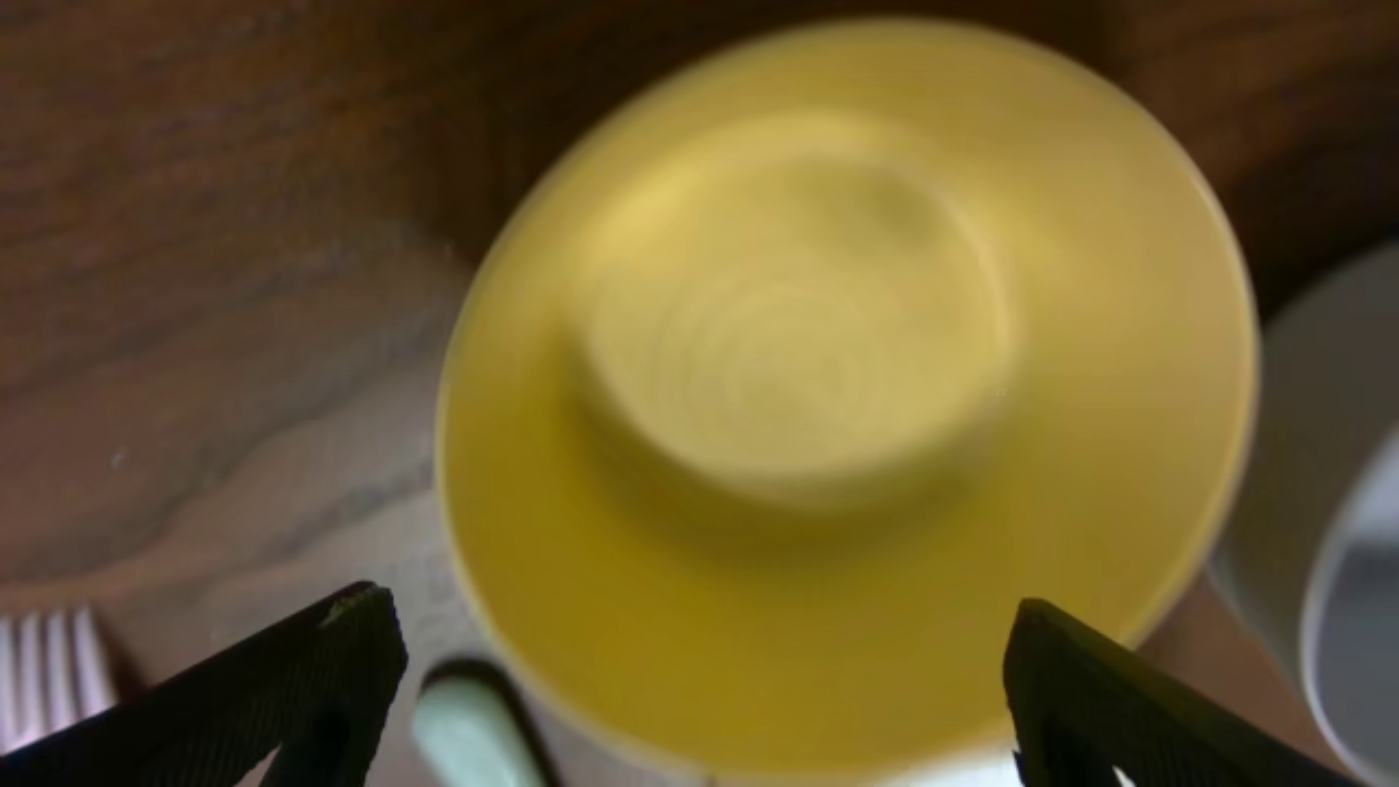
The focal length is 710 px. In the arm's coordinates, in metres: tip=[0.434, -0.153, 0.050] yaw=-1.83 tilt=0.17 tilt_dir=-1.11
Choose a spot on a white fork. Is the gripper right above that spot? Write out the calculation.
White fork: pixel (55, 685)
Where the gripper would land: (658, 474)
Gap right in the picture: about -0.132 m
Gap up in the picture: about -0.046 m
Picture right, in the arm's axes = (cos(yaw), sin(yaw)) = (cos(-1.83), sin(-1.83)) = (-0.256, -0.967)
Picture up, in the arm's axes = (-sin(yaw), cos(yaw)) = (0.967, -0.256)
Move = gap right * picture right + gap up * picture up = -0.132 * (-0.256, -0.967) + (-0.046) * (0.967, -0.256) = (-0.011, 0.139) m
Goal = tip + move = (0.434, -0.153) + (-0.011, 0.139) = (0.423, -0.014) m
Length of the move = sqrt((-0.011)^2 + 0.139^2) = 0.139 m
Lined up (within 0.02 m)? 0.139 >= 0.02, so no
